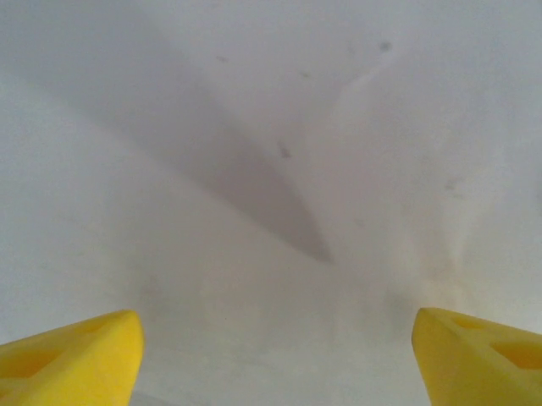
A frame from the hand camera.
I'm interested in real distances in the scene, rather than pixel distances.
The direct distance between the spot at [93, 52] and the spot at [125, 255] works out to 6.1 centimetres.
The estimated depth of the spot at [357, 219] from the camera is 9.7 centimetres.
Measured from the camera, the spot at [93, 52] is 9.3 centimetres away.
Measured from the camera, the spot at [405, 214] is 9.5 centimetres away.
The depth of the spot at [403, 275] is 9.9 centimetres.
